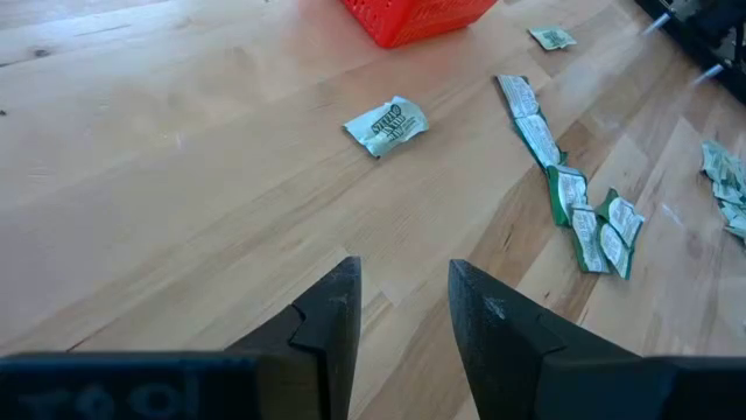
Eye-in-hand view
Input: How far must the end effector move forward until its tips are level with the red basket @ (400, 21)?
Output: 19.0 centimetres
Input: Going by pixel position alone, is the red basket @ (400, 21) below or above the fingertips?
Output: above
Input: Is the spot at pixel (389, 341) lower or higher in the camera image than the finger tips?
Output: lower
